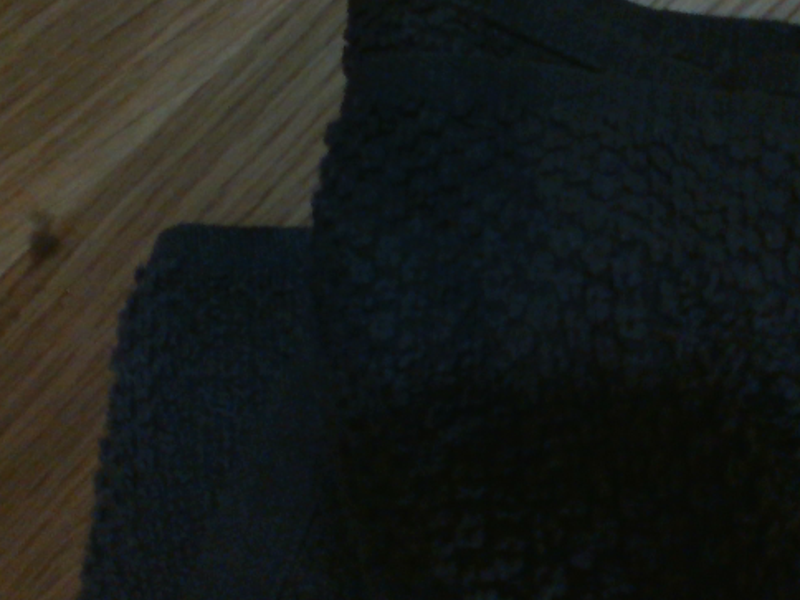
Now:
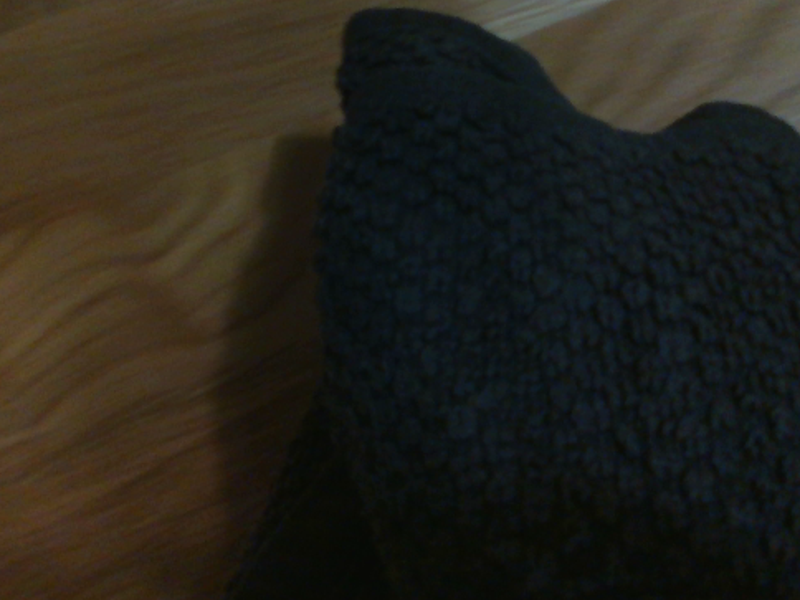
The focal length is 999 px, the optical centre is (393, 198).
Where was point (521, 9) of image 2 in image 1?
out of view
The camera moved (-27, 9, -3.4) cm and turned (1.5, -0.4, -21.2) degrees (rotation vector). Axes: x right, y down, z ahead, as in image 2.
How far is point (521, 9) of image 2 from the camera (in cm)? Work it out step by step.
Same point in image 1: out of view, so can't triangulate
Depth by eye ≈ 27.6 cm
